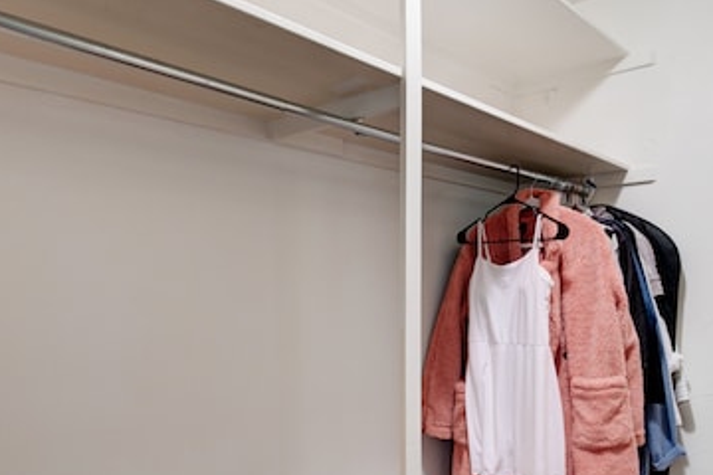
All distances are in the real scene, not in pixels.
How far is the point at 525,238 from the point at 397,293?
455 mm

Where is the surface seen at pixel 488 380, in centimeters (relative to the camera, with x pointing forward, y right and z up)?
(148, 40, -43)

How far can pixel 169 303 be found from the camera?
120 centimetres

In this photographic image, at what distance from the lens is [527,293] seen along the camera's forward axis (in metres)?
1.44

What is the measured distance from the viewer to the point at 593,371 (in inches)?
51.9

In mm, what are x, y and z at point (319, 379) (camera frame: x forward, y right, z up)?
(1421, -91, -392)

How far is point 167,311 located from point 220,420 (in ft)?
0.93

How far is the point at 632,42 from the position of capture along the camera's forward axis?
182 cm

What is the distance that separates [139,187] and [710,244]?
1.67 m

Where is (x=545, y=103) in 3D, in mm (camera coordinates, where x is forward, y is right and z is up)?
(2093, 781, 538)

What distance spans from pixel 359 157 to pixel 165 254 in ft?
1.99

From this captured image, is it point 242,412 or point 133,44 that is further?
point 242,412

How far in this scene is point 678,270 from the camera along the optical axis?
160 cm

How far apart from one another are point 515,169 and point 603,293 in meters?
0.50

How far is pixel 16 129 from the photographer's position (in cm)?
105

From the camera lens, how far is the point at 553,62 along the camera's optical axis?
1.96 meters

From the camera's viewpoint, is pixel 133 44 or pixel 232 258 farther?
pixel 232 258

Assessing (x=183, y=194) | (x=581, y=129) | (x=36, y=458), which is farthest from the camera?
(x=581, y=129)

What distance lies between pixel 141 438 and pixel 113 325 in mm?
244

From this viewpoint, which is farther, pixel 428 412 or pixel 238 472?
pixel 428 412

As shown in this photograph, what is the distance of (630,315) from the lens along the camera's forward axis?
1.47 metres

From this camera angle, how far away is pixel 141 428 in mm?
1135

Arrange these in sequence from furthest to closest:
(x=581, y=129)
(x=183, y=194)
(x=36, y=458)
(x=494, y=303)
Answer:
(x=581, y=129) > (x=494, y=303) > (x=183, y=194) > (x=36, y=458)
